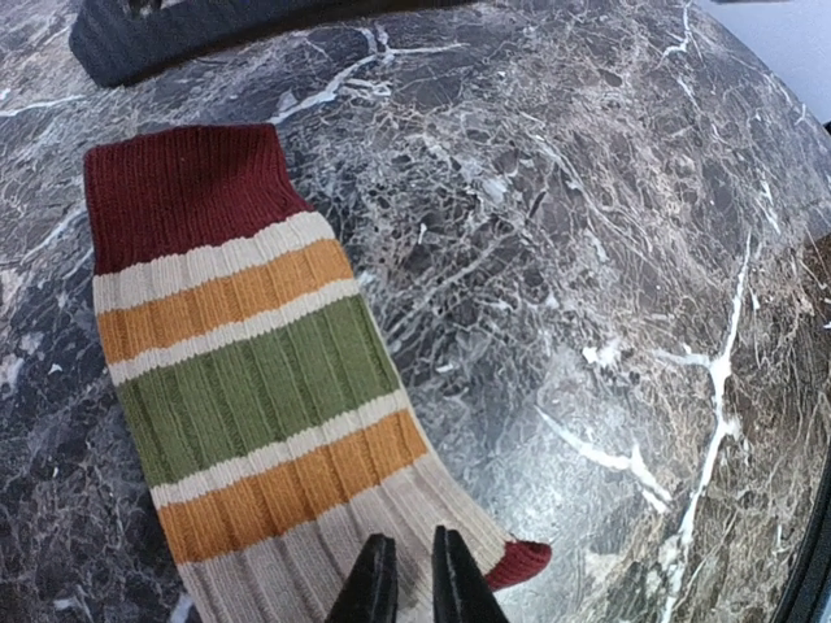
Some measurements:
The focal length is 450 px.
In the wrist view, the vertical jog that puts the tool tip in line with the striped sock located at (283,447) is 0.3 cm up.
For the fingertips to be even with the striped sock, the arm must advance 3.0 cm.
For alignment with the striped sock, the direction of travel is left.
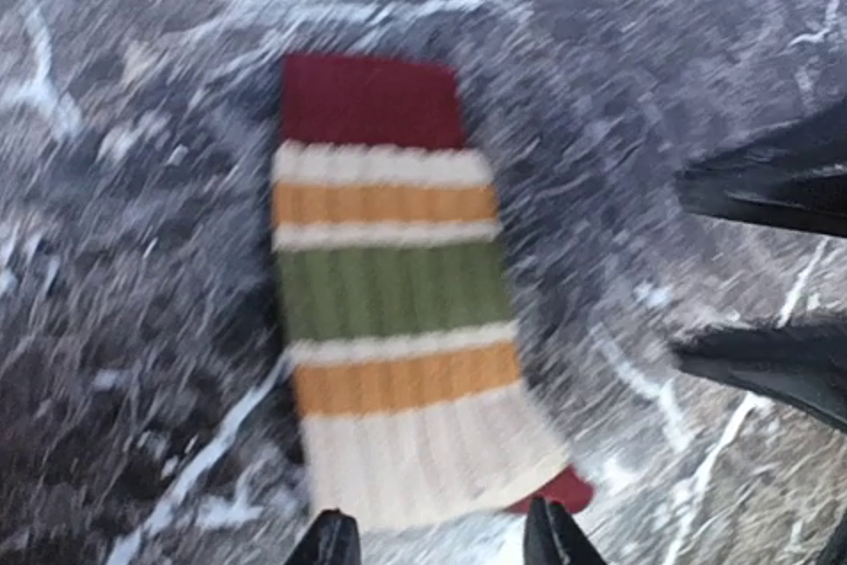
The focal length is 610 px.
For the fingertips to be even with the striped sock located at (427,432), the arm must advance 8.0 cm.
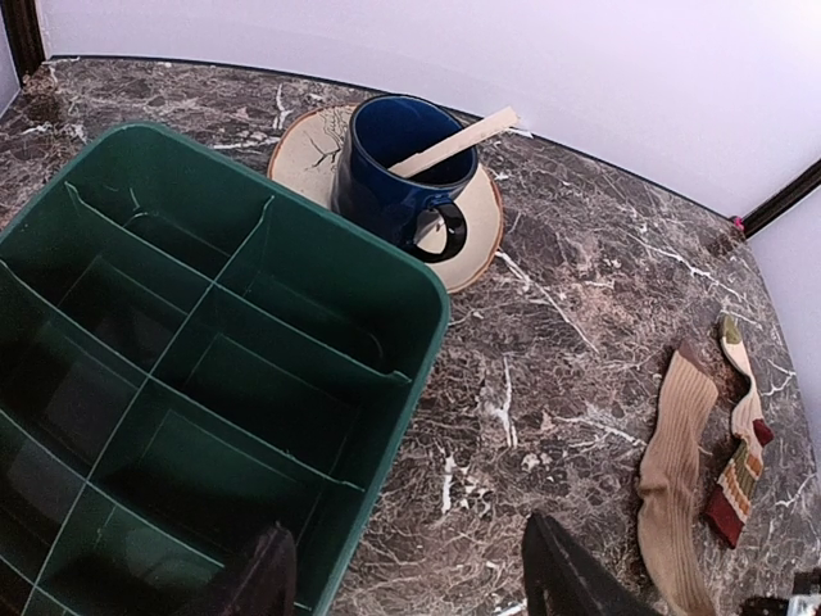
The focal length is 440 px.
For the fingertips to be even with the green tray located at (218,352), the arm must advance 16.9 cm.
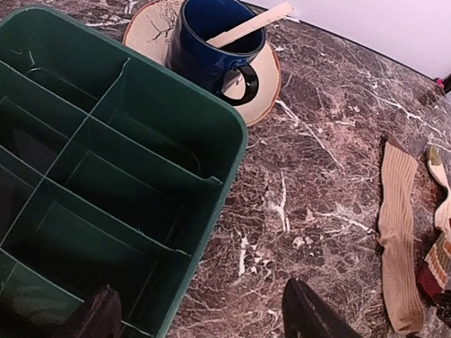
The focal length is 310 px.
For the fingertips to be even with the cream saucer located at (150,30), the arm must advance 32.1 cm.
